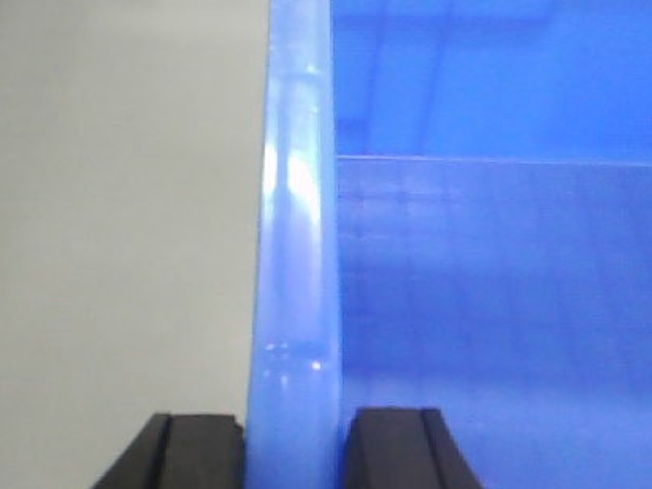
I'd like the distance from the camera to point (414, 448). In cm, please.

9.8

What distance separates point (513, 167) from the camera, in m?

0.332

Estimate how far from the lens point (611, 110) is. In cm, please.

33.0

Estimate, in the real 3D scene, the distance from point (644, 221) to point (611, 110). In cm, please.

5.0

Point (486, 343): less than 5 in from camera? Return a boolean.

false

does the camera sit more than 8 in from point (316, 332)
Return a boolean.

false

